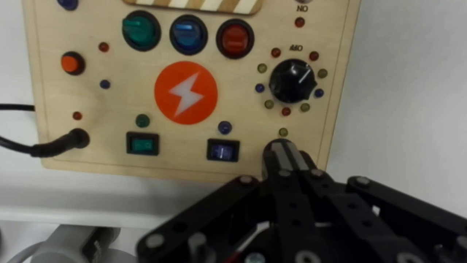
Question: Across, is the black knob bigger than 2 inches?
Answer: No

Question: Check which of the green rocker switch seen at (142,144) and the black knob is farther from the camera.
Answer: The green rocker switch

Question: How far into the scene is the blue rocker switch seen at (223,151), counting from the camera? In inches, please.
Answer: 6.8 inches

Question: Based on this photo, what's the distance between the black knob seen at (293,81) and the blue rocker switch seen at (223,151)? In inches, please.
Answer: 2.5 inches

